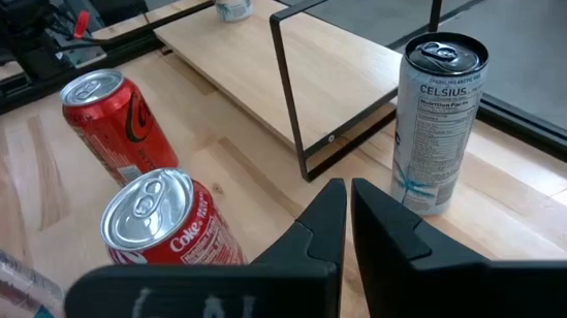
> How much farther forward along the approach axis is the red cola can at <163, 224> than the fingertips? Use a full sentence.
The axial distance from the jaws to the red cola can at <163, 224> is 0.061m.
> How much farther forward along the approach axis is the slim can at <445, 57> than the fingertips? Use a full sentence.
The axial distance from the jaws to the slim can at <445, 57> is 0.126m.
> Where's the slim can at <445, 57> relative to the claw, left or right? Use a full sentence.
The lateral correction needed for the slim can at <445, 57> is to the right.
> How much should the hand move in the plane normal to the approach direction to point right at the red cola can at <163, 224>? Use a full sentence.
The in-plane displacement from the gripper axis to the red cola can at <163, 224> amounts to 0.098m left and 0.054m down.
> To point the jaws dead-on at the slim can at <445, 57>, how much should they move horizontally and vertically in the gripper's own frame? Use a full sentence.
Aligning the claw with the slim can at <445, 57> in gripper coordinates takes 0.069m right and 0.029m up.
